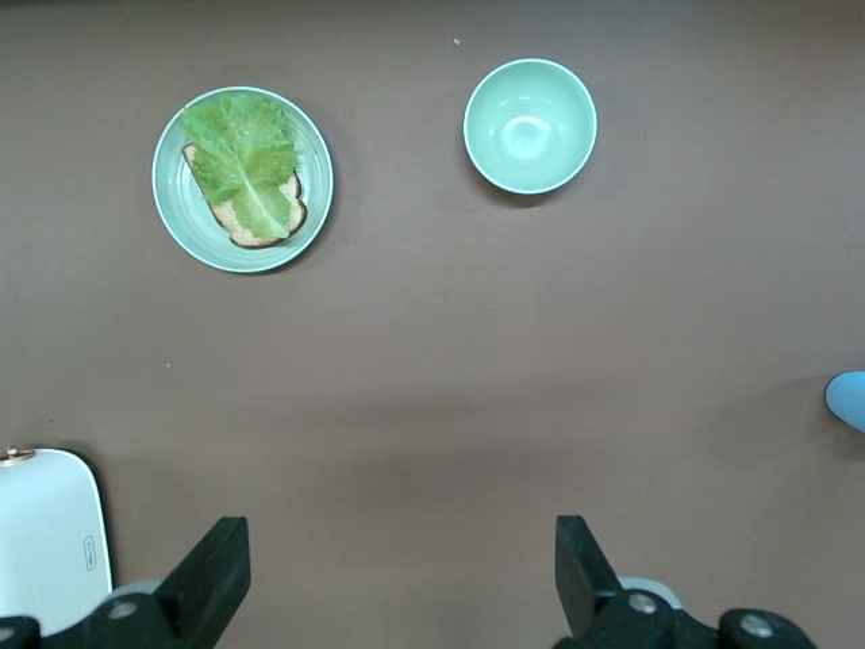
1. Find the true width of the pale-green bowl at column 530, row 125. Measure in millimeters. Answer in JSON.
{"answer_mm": 134}
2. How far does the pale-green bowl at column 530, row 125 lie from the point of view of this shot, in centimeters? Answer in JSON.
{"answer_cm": 57.1}
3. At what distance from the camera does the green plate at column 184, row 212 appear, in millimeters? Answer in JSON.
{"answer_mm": 584}
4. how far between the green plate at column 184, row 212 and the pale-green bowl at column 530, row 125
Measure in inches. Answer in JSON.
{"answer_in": 15.6}
